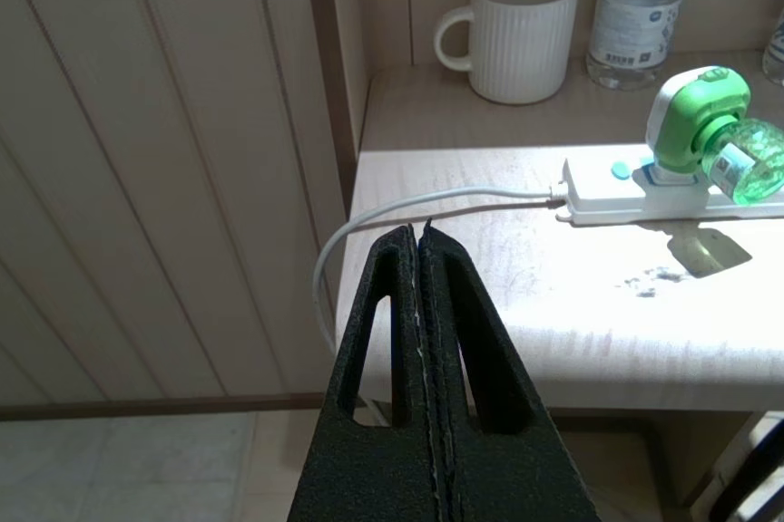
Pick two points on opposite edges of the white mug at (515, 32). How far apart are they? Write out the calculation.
Physical size ≈ 11.7 cm
Endpoints: (439, 21), (570, 41)
Apparent size = √((570 - 439)² + (41 - 21)²) = 133 px
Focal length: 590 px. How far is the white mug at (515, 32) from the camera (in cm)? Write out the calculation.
Distance = focal length · physical size / apparent size = 590 · 11.7 / 133 = 51.9 cm
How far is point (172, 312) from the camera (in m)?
1.06
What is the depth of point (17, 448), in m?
1.40
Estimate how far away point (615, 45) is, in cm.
52.3
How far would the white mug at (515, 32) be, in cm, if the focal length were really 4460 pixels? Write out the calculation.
Distance = focal length · physical size / apparent size = 4460 · 11.7 / 133 = 392.3 cm
